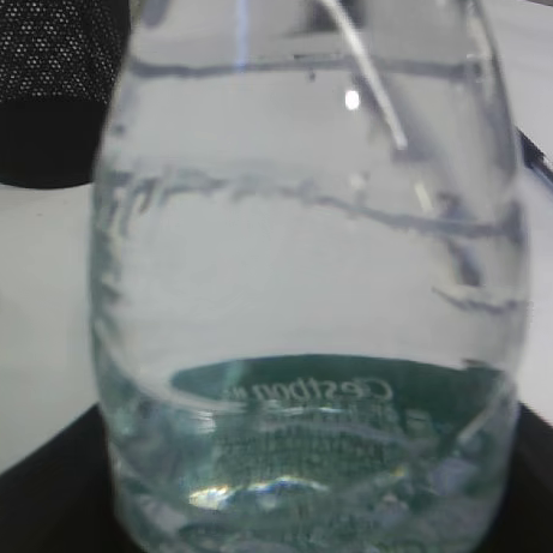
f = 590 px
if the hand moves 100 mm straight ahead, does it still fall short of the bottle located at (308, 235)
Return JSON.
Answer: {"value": true}
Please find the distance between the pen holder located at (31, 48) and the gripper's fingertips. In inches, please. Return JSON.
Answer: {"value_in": 7.2}
